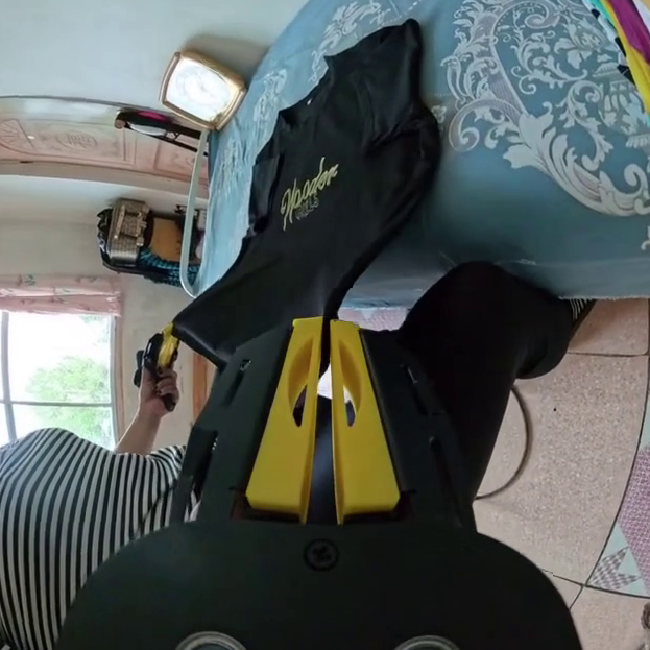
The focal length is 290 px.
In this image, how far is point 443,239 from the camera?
46.0cm

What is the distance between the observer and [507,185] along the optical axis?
0.340m

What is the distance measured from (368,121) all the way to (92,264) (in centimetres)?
492.6

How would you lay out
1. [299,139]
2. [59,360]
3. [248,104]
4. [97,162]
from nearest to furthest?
[299,139], [248,104], [97,162], [59,360]

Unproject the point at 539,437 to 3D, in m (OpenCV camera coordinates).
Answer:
(0.835, 0.430, 0.901)

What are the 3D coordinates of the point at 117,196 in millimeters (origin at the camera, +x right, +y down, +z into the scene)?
(-2766, -1727, 3114)

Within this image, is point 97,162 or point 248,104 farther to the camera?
point 97,162

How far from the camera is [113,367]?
13.128ft

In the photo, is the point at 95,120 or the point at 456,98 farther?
the point at 95,120

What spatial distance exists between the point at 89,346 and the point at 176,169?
10.345 feet

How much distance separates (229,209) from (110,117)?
1.765 meters

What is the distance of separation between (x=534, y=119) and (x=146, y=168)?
12.612 ft

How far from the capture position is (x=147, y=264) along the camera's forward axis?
145.27 inches

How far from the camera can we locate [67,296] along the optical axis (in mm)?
3496

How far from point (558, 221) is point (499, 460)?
1.107m

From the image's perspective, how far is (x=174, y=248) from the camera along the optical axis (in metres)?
3.853

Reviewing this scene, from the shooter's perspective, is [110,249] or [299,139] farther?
[110,249]

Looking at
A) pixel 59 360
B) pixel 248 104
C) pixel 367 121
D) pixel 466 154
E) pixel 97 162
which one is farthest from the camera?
pixel 59 360

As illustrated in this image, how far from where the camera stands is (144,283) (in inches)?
170.93

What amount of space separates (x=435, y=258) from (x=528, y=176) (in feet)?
0.715

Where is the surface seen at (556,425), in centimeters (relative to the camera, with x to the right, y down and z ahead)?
(86.8, 36.8, 85.0)

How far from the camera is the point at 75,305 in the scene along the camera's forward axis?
11.781 feet

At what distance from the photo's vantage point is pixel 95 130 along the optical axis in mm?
1863
